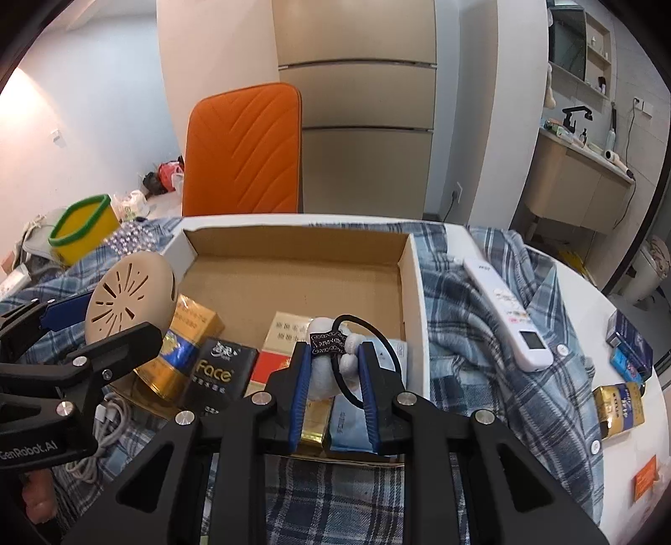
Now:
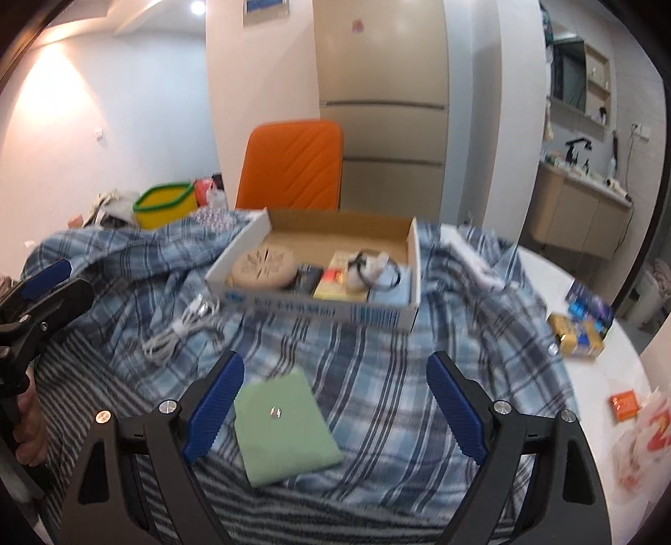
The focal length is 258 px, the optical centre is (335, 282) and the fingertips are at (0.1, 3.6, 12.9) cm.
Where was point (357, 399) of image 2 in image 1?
out of view
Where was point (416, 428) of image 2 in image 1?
out of view
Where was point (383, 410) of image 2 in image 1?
out of view
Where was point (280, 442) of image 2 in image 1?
out of view
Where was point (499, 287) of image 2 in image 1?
[547, 365]
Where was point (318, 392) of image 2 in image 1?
out of view
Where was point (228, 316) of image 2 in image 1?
[122, 436]
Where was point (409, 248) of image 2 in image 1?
[405, 290]
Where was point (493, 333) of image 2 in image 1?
[529, 451]
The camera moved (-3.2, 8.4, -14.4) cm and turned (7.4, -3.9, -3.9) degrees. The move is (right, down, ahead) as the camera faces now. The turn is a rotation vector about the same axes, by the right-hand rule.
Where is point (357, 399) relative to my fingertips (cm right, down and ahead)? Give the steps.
In image 1: out of view, so can't triangulate
Depth ≈ 19.9 cm
Right of the camera ≈ 1.9 cm
Down from the camera ≈ 9.7 cm
Offset = (right, down, depth) − fingertips = (1.9, 9.7, 19.9) − (0.1, 3.6, 12.9) = (1.8, 6.1, 7.0) cm
Between the fingers? no
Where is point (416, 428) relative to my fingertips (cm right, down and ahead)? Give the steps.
In image 1: out of view, so can't triangulate
Depth ≈ 17.3 cm
Right of the camera ≈ 6.4 cm
Down from the camera ≈ 11.5 cm
Offset = (right, down, depth) − fingertips = (6.4, 11.5, 17.3) − (0.1, 3.6, 12.9) = (6.3, 7.9, 4.4) cm
Between the fingers? no
